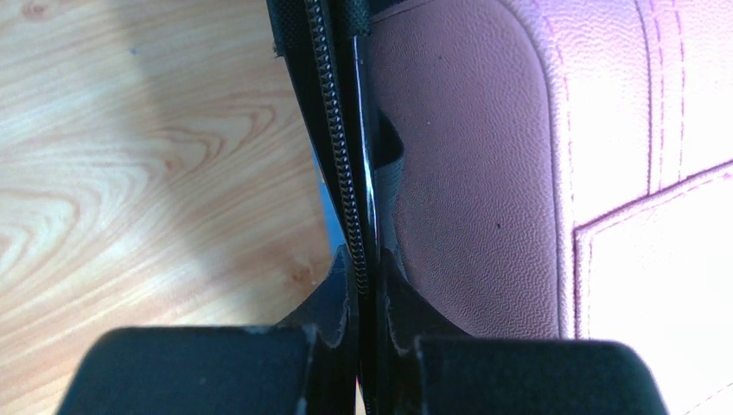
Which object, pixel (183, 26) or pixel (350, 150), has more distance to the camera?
pixel (183, 26)

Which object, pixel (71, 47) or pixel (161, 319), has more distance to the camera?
pixel (161, 319)

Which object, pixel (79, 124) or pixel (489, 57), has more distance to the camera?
pixel (79, 124)

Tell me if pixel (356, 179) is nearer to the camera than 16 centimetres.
yes

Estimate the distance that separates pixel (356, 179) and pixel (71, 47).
14.6 centimetres

